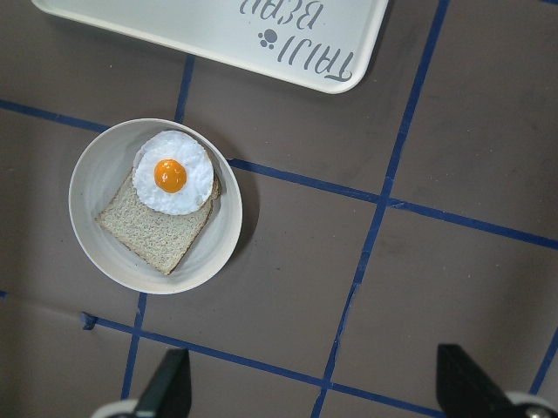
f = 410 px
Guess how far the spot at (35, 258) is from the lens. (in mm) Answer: Roughly 506 millimeters
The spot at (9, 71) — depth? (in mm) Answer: Roughly 464 millimeters
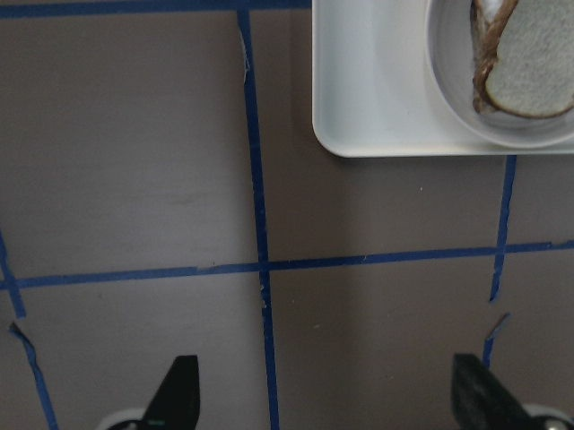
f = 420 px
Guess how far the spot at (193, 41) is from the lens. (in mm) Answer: Roughly 342 millimeters
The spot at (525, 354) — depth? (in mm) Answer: Roughly 465 millimeters
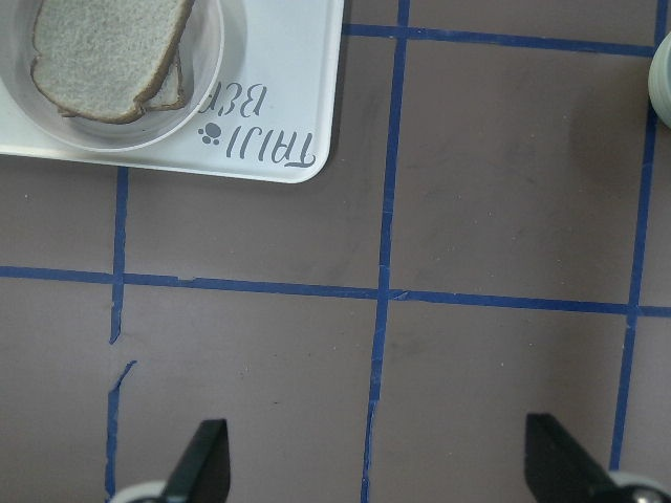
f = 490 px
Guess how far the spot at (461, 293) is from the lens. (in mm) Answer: Roughly 457 millimeters
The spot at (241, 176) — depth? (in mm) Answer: Roughly 441 millimeters
